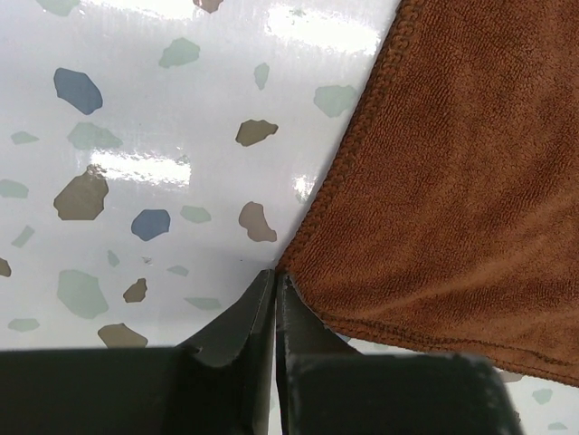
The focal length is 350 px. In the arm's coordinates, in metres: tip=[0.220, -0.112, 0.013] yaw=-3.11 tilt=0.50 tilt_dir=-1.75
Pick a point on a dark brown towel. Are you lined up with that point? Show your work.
Dark brown towel: at (435, 242)
Going straight down, the gripper lands at: (275, 277)
Offset right in the picture ≈ 0.068 m
Offset up in the picture ≈ 0.015 m
Picture right, in the arm's axes = (cos(yaw), sin(yaw)) = (cos(-3.11), sin(-3.11)) = (-1.000, -0.032)
Picture up, in the arm's axes = (-sin(yaw), cos(yaw)) = (0.032, -1.000)
Move = offset right · picture right + offset up · picture up = 0.068 · (-1.000, -0.032) + 0.015 · (0.032, -1.000) = (-0.068, -0.017) m
New position = tip + move = (0.220, -0.112) + (-0.068, -0.017) = (0.152, -0.129) m
Length of the move = √((-0.068)² + (-0.017)²) = 0.070 m
Lined up (within 0.02 m)? 0.070 ≥ 0.02, so no
